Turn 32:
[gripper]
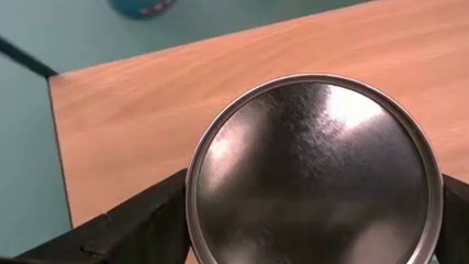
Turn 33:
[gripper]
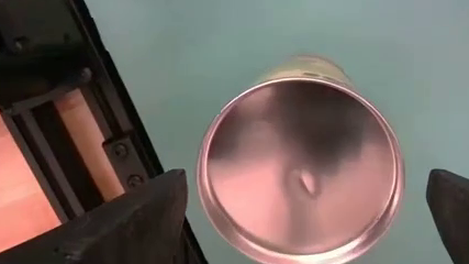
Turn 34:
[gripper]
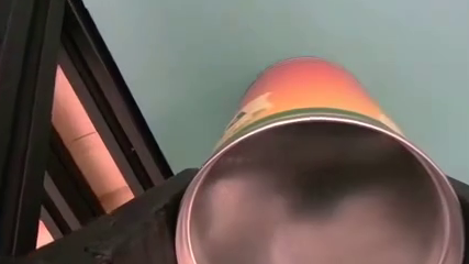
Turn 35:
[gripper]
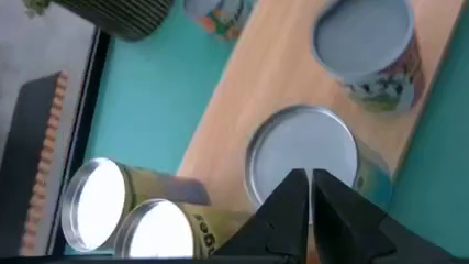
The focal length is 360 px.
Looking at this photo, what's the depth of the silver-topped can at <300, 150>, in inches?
7.6 in.

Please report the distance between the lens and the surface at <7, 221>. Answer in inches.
About 88.3 in from the camera.

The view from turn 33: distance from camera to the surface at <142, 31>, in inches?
I'd estimate 8.3 in.

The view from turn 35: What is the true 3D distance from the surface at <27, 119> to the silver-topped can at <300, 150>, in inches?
102.2 in or so.

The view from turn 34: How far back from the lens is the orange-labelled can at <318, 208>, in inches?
Maybe 3.6 in.

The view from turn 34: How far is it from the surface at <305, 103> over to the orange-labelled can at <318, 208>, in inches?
Around 1.1 in.

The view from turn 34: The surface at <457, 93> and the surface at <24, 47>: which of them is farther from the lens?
My answer is the surface at <457, 93>.

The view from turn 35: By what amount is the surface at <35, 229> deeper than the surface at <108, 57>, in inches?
I'd say 59.5 in.

